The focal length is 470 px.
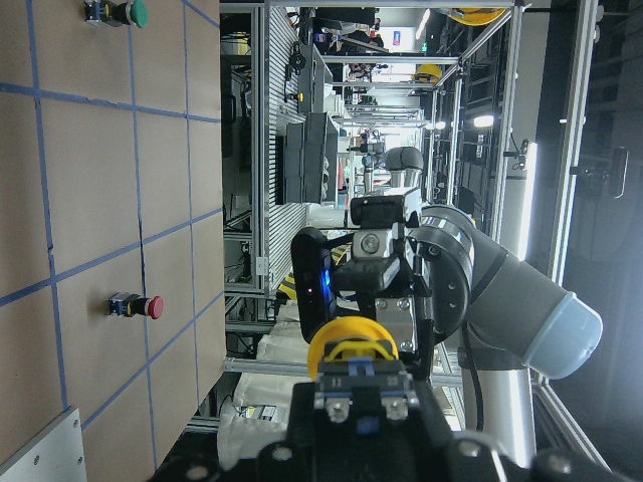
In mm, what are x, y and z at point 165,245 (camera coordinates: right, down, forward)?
(-325, 5, 952)

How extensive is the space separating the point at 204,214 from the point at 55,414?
61.6 centimetres

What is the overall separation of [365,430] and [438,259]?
0.180 metres

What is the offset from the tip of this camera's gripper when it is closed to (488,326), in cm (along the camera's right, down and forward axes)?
(13.3, 1.7, 25.1)

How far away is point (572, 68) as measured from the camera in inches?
49.88

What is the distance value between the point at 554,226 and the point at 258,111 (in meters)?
1.132

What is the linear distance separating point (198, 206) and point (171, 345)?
33.3 cm

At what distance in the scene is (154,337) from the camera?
92.6cm

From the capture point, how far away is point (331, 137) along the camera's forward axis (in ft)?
7.398

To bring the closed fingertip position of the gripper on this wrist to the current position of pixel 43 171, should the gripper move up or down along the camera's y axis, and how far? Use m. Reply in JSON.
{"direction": "up", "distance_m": 0.149}

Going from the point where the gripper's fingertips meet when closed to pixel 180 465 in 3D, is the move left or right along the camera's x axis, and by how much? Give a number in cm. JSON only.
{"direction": "left", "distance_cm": 4.5}

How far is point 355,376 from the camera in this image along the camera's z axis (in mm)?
146

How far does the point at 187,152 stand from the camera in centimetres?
103.9

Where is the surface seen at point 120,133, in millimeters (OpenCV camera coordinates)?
(-334, -180, 761)

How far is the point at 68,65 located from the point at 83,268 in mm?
283

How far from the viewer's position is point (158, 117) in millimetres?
892

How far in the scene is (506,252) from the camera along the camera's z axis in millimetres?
414

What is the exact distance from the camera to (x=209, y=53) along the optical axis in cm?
115.0

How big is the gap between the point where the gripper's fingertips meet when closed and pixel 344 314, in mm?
199

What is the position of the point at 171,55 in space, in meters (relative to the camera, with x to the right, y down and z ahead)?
(-0.308, -0.377, 0.937)

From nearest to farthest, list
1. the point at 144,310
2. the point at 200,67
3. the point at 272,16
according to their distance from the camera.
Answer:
the point at 144,310 < the point at 200,67 < the point at 272,16

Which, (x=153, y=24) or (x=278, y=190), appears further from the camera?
(x=278, y=190)

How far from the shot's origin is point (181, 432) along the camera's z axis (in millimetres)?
1089

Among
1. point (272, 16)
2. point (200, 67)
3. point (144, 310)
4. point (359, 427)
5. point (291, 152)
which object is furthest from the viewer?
point (291, 152)

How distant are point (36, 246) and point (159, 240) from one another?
1.119 feet

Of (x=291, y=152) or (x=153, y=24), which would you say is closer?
(x=153, y=24)
